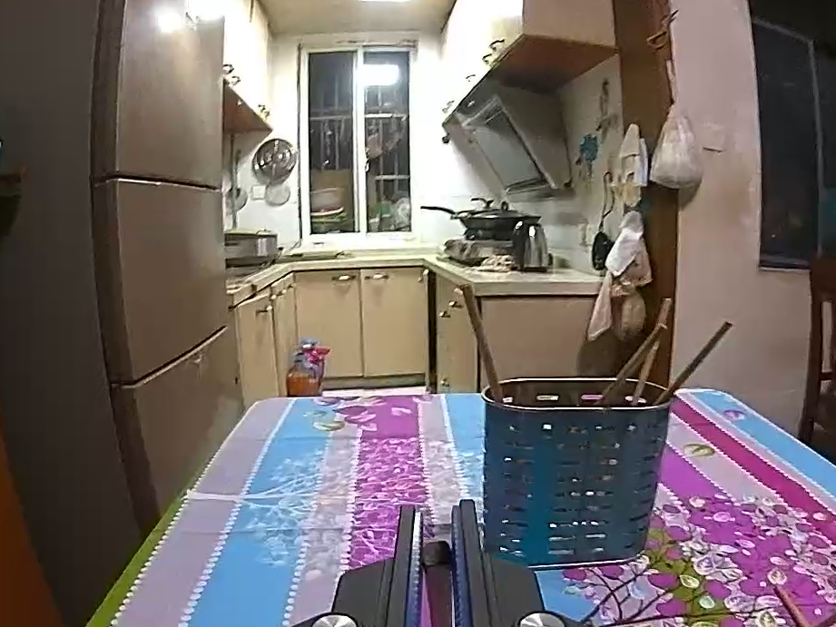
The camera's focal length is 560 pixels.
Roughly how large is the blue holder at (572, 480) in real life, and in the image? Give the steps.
Physical size ≈ 15.7 cm
Edge pixels: (573, 565), (578, 378)
Size in the image = √((578 - 573)² + (565 - 378)²) = 187 px
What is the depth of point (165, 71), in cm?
86.9
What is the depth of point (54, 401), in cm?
84.0
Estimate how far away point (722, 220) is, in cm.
158.3
